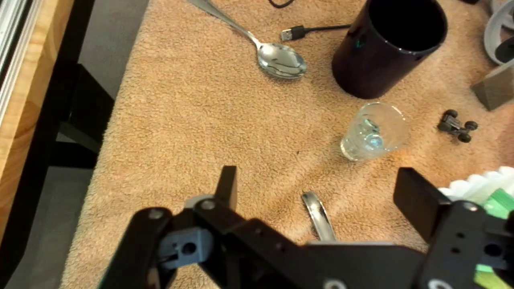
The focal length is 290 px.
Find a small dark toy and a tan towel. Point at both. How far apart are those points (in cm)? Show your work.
Small dark toy: pixel (450, 125), depth ≈ 34.1 cm
Tan towel: pixel (206, 115), depth ≈ 32.5 cm
Gap in the image plane ≈ 28.0 cm
Depth gap = 34.1 - 32.5 = 1.6 cm
Distance = √(gap in the image plane² + depth gap²) = √(28.0² + 1.6²) = 28.0 cm
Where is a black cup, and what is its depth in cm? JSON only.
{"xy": [396, 32], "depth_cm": 33.6}
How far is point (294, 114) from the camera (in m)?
0.34
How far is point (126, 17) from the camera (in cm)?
128.2
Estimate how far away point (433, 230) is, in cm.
12.5
